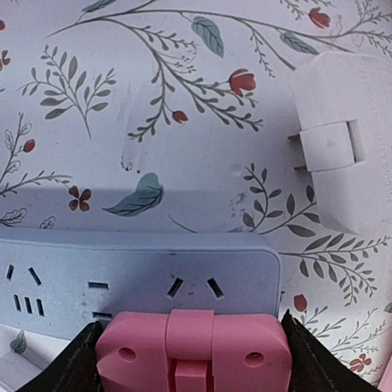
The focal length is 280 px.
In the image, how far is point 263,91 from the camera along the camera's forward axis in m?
0.110

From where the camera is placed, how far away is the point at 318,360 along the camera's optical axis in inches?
2.44

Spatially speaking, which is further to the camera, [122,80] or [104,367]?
[122,80]

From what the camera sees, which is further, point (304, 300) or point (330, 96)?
point (304, 300)

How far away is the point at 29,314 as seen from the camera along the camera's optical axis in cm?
9.7

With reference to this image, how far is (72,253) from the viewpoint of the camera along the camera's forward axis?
0.093 metres

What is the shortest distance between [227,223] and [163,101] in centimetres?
5.8

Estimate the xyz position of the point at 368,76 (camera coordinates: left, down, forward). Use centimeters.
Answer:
(-6.5, -4.4, 8.4)

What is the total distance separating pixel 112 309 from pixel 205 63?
10.6cm

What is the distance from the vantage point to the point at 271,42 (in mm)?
107

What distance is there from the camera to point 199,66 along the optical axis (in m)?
0.111

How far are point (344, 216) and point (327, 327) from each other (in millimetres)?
70

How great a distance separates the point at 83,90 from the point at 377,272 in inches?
6.50

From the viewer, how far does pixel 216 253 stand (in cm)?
9.0

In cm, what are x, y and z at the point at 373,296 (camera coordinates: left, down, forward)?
(-9.0, 5.1, 11.5)

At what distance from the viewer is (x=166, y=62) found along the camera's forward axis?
0.365 feet
